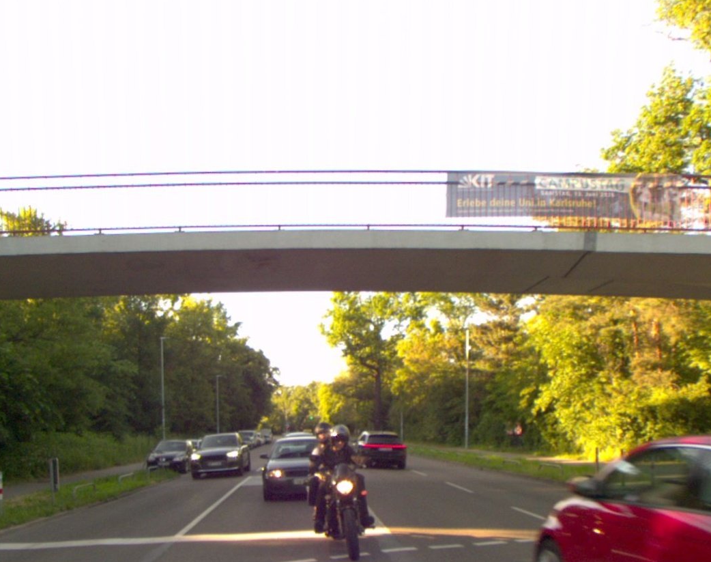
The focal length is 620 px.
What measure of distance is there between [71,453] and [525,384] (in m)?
22.5

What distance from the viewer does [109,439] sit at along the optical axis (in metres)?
32.1

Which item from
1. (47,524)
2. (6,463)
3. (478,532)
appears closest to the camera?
(478,532)

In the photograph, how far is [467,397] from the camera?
1907 inches

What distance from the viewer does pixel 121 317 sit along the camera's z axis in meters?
61.7

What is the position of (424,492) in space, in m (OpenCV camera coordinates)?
(1.79, 5.31, 15.32)

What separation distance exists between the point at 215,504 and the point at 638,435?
763 inches

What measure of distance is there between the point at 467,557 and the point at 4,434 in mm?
15978

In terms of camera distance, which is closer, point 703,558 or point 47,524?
point 703,558

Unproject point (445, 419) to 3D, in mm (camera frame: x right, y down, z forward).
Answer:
(7328, 11182, 50323)

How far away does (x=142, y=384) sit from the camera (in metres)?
42.7

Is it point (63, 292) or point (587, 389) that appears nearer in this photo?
point (63, 292)

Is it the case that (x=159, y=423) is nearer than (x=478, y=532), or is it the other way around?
(x=478, y=532)

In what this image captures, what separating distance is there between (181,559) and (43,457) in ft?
53.6

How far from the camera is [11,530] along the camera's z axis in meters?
10.1

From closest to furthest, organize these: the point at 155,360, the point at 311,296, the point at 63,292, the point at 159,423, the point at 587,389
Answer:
the point at 63,292
the point at 311,296
the point at 587,389
the point at 159,423
the point at 155,360

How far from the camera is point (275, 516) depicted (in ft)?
37.2

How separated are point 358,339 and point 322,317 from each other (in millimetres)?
11296

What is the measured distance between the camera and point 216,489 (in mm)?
17357

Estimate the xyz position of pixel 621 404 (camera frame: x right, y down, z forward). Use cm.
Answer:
(1100, 520, 2653)

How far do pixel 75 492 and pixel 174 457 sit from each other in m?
9.41

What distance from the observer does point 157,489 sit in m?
18.1

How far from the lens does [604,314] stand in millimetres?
28518
